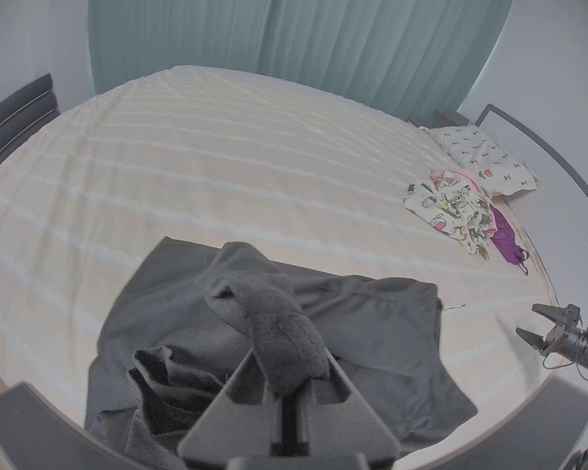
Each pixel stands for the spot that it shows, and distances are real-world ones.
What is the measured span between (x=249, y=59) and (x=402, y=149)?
1236mm

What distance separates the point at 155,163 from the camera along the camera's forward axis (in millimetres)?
265

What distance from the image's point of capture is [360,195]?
1.137 ft

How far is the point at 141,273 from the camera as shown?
15.6 cm

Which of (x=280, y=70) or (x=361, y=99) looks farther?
(x=361, y=99)

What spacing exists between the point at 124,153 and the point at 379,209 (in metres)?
0.489

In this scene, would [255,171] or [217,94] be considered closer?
[255,171]

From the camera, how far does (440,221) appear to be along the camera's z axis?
35.0 cm

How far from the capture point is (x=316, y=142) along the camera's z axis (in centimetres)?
43.7

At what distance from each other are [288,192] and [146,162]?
9.84 inches

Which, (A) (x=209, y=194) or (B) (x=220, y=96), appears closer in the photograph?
(A) (x=209, y=194)

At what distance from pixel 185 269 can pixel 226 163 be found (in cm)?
20.8

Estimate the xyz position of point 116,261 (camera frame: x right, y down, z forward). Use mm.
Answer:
(-197, 31, 164)

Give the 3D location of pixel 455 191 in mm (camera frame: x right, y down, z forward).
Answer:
(423, -111, 404)

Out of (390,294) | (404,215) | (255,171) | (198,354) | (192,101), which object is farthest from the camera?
(192,101)

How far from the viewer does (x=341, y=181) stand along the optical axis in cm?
35.9

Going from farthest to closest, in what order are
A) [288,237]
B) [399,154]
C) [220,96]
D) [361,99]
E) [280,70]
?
[361,99] → [280,70] → [399,154] → [220,96] → [288,237]

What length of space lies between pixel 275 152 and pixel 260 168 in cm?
7.1

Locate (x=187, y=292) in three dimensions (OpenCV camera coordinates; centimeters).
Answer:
(-9.6, 5.3, 15.6)

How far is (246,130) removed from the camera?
39.7 centimetres

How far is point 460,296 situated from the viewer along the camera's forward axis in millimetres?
264

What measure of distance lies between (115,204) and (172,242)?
121 millimetres

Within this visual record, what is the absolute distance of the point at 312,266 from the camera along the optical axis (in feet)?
0.754
